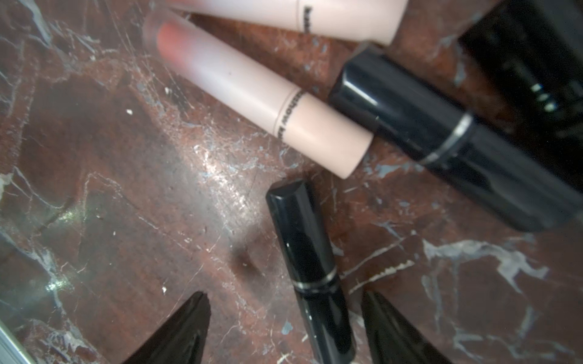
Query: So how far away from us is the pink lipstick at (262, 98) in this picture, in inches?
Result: Close to 2.8 in.
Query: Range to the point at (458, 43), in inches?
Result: 2.5 in.
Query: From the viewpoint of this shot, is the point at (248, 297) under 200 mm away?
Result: yep
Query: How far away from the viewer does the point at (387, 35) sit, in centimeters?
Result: Roughly 6.3 cm.
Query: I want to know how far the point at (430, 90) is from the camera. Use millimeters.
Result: About 60 mm from the camera.
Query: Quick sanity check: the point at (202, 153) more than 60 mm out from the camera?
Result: yep
